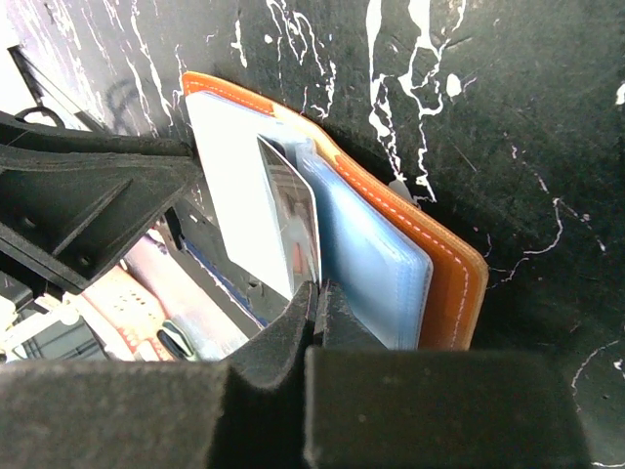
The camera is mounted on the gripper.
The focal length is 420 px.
viewer distance to pixel (565, 325): 4.0in
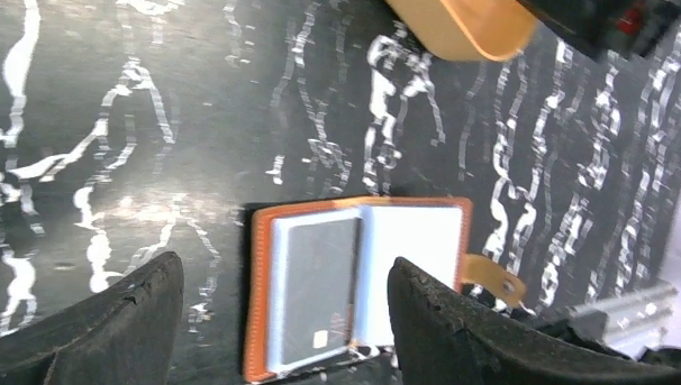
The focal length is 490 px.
viewer distance to pixel (581, 328): 21.4in
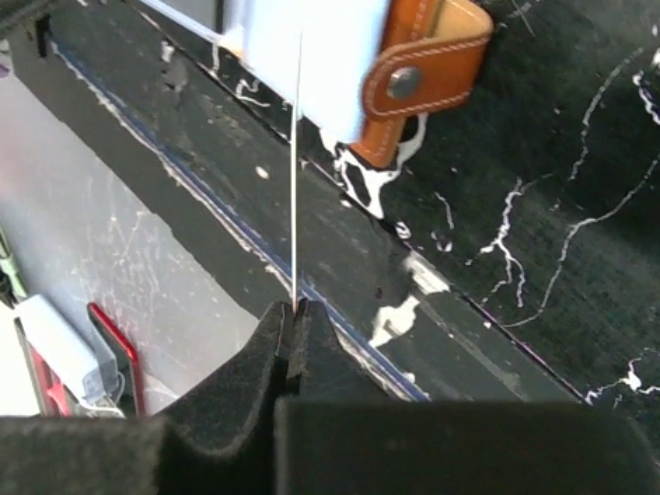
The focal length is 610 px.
viewer distance to pixel (30, 173): 20.1in
